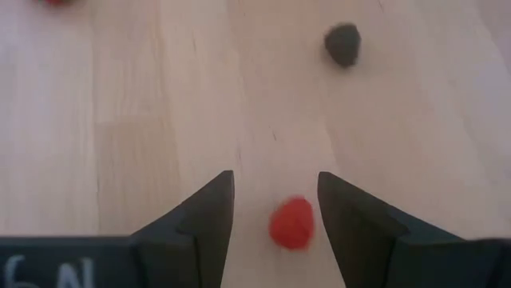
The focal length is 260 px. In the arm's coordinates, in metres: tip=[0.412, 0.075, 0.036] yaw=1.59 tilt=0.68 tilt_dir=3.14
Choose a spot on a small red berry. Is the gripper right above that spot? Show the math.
Small red berry: pixel (291, 222)
Going straight down, the gripper lands at: (272, 198)
Gap right in the picture ~ 0.009 m
Gap up in the picture ~ -0.014 m
Picture right, in the arm's axes = (cos(yaw), sin(yaw)) = (cos(1.59), sin(1.59)) = (-0.019, 1.000)
Picture up, in the arm's axes = (-sin(yaw), cos(yaw)) = (-1.000, -0.019)
Move = gap right * picture right + gap up * picture up = 0.009 * (-0.019, 1.000) + (-0.014) * (-1.000, -0.019) = (0.014, 0.009) m
Goal = tip + move = (0.412, 0.075) + (0.014, 0.009) = (0.426, 0.084) m
Length of the move = sqrt(0.014**2 + 0.009**2) = 0.017 m
Lined up (within 0.02 m)? 0.017 < 0.02, so yes
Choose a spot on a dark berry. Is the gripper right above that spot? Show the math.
Dark berry: pixel (343, 44)
Going straight down, the gripper lands at: (272, 198)
Gap right in the picture ~ 0.047 m
Gap up in the picture ~ 0.095 m
Picture right, in the arm's axes = (cos(yaw), sin(yaw)) = (cos(1.59), sin(1.59)) = (-0.019, 1.000)
Picture up, in the arm's axes = (-sin(yaw), cos(yaw)) = (-1.000, -0.019)
Move = gap right * picture right + gap up * picture up = 0.047 * (-0.019, 1.000) + 0.095 * (-1.000, -0.019) = (-0.096, 0.045) m
Goal = tip + move = (0.412, 0.075) + (-0.096, 0.045) = (0.316, 0.120) m
Length of the move = sqrt((-0.096)**2 + 0.045**2) = 0.106 m
Lined up (within 0.02 m)? 0.106 >= 0.02, so no
